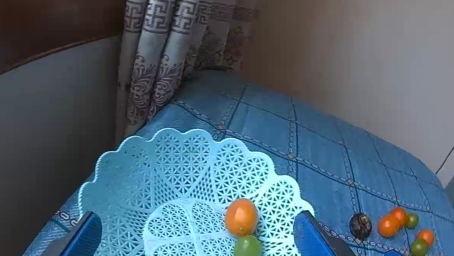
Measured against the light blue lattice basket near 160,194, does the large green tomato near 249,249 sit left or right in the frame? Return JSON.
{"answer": "right"}

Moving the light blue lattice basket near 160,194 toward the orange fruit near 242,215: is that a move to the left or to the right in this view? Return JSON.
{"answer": "right"}

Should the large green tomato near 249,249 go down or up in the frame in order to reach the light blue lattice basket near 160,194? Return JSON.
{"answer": "up"}

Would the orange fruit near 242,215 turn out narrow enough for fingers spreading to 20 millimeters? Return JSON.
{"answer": false}

